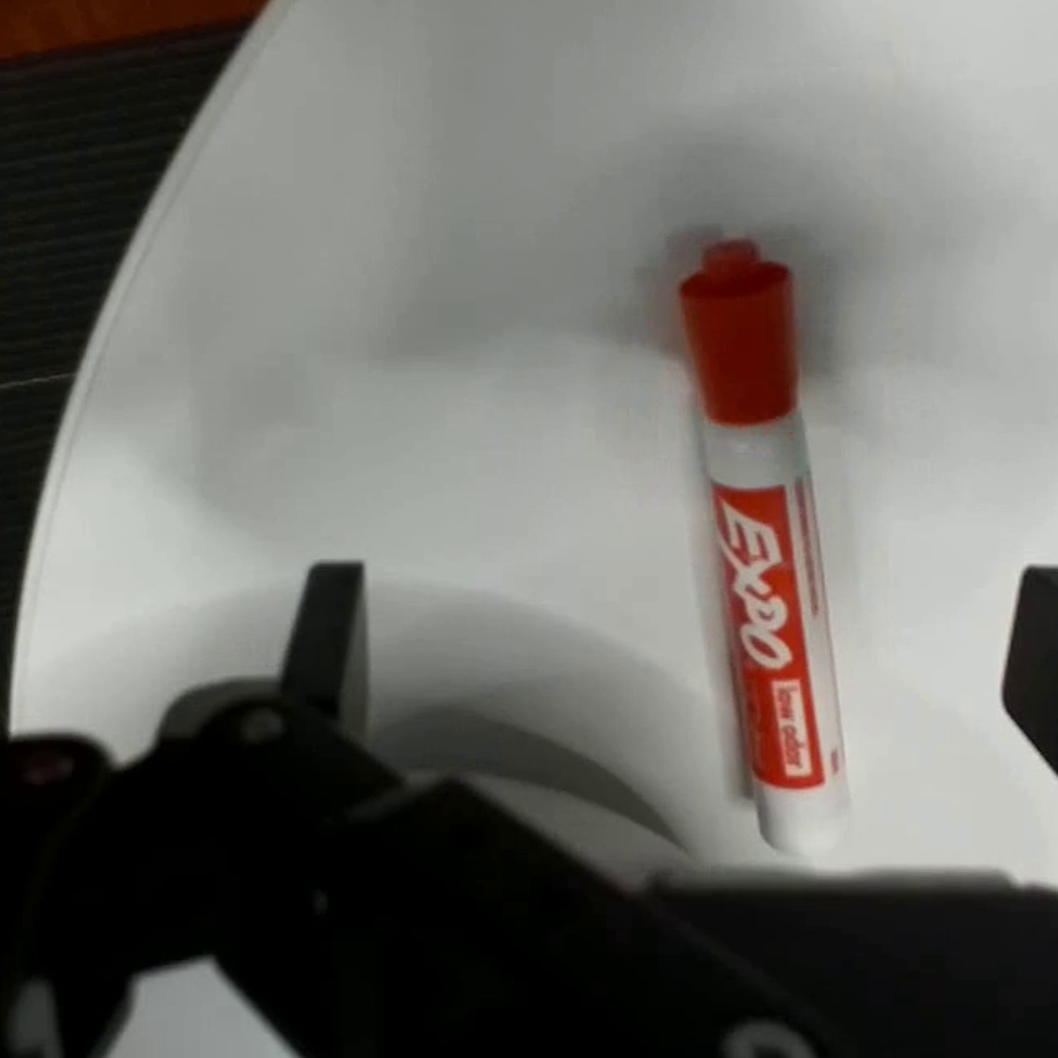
gripper aperture needed for the marker?
Answer:
About 17 mm across.
Along the viewing direction, how far away is the marker?
Answer:
Close to 207 mm.
